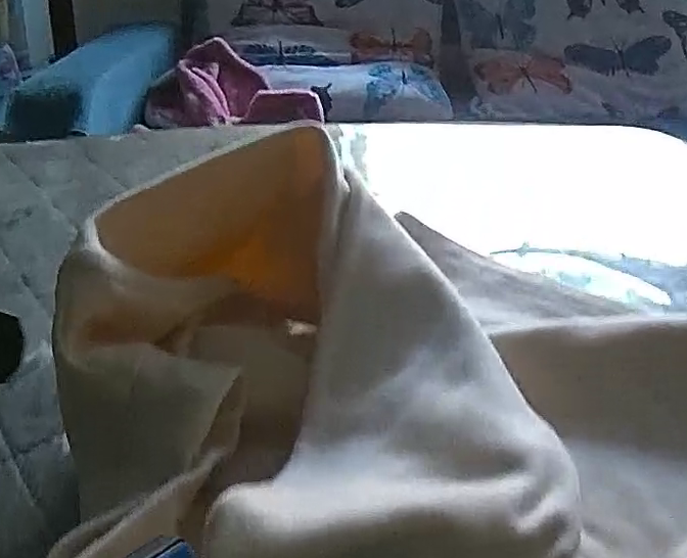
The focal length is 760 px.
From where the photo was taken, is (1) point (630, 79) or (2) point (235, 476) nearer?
(2) point (235, 476)

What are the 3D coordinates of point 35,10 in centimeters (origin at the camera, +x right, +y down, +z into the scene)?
(-167.5, -145.8, 368.3)

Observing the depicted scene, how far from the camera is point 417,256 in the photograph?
29.0cm

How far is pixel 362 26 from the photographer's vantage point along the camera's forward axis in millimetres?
1758

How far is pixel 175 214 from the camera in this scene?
0.911 feet

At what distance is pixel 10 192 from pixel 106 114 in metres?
0.918

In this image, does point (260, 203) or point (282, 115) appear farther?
point (282, 115)

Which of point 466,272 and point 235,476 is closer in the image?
point 235,476

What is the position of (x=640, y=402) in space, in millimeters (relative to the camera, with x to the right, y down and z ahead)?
(113, 46, 273)

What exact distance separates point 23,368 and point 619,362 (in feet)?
0.878

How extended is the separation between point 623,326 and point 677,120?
1.621 m

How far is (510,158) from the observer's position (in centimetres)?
54.5

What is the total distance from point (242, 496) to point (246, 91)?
4.964 ft

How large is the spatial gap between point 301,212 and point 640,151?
0.366 meters

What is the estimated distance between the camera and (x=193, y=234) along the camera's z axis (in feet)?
0.930

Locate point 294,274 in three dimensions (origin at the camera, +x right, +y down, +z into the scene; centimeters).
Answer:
(-1.9, -0.2, 29.7)

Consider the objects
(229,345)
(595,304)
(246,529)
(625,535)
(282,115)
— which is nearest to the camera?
(246,529)

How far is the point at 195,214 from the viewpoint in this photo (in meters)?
0.283

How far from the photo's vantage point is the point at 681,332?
284mm

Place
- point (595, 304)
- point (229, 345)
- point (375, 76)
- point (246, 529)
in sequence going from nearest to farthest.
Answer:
point (246, 529), point (229, 345), point (595, 304), point (375, 76)

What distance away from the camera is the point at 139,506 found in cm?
20.8

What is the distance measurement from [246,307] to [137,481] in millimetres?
88

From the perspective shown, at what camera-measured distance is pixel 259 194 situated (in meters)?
0.292
